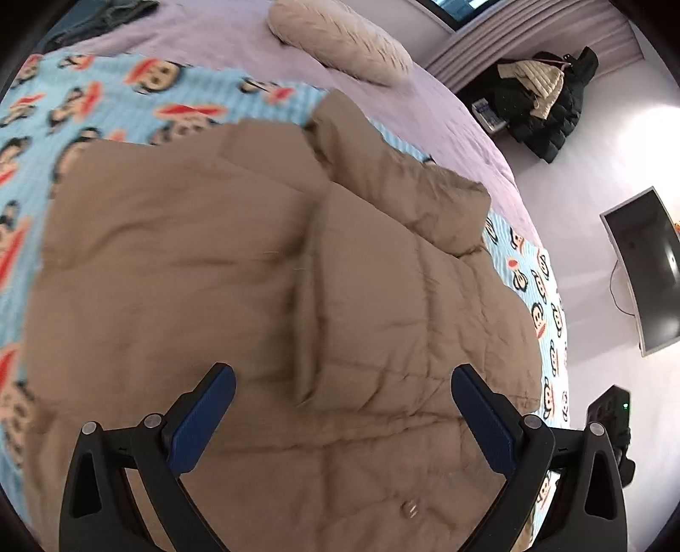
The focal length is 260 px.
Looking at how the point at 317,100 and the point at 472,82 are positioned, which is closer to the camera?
the point at 317,100

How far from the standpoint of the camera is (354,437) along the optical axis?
0.15 meters

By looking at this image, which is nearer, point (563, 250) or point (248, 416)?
point (248, 416)

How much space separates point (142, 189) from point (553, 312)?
749 mm

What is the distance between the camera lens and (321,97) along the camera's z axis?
0.917 ft

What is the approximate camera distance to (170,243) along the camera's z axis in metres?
0.12

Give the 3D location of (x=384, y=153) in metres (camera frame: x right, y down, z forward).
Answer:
(0.036, -0.118, 0.204)

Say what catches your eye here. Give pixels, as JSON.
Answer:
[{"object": "light-blue striped blanket", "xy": [128, 93]}]

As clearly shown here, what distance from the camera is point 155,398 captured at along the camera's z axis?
93 millimetres

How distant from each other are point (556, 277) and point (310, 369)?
1.55m

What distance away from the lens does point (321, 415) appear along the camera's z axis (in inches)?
5.55

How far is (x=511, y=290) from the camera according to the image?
1.005 ft

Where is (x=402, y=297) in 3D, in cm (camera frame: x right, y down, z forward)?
(4.0, 0.5, 16.9)

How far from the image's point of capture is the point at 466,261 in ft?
0.89

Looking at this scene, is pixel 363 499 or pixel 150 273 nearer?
pixel 150 273

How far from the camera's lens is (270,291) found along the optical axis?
14.2 centimetres

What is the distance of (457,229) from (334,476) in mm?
252
